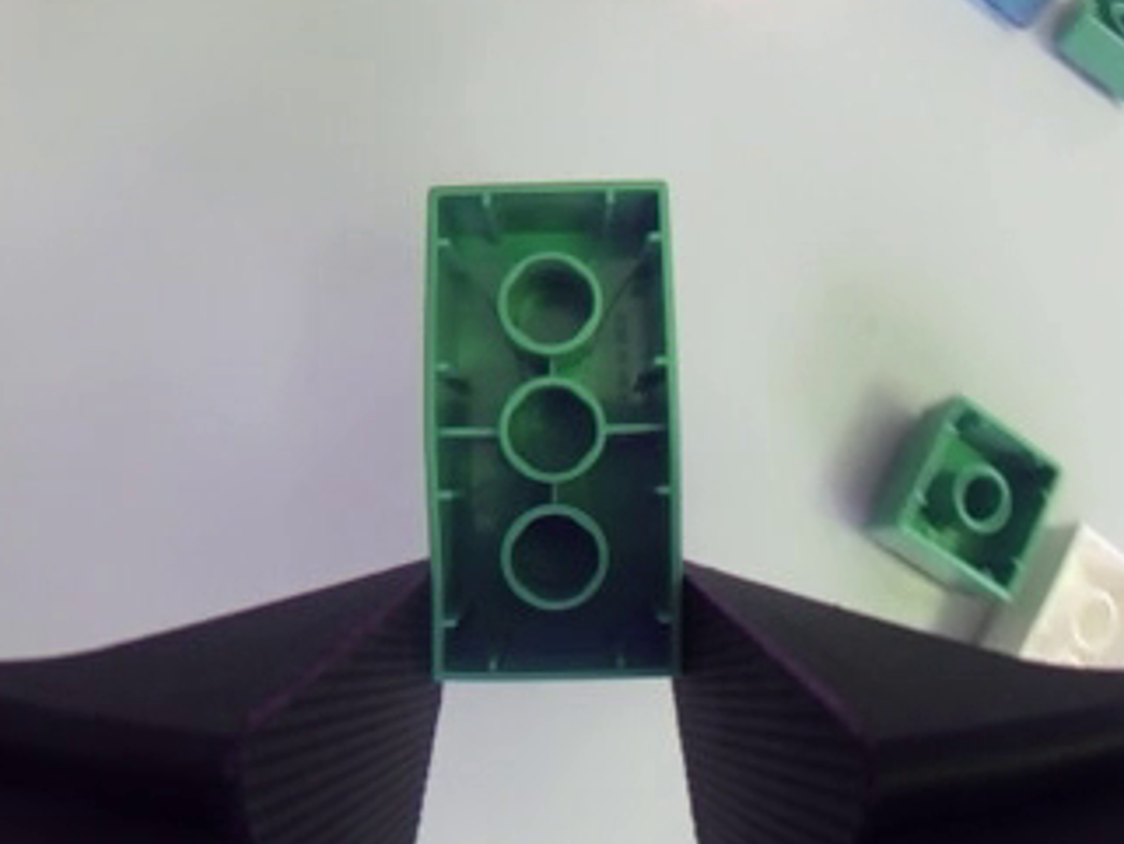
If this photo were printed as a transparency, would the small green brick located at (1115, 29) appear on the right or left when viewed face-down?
Left.

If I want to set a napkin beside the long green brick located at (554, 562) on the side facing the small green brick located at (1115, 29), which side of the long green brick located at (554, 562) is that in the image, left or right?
Right.

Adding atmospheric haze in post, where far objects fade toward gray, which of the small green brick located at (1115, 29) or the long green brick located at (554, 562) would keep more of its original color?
The long green brick.

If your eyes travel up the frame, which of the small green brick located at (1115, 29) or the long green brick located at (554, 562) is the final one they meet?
The small green brick.

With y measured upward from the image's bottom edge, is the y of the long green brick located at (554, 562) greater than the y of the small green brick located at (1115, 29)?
No.

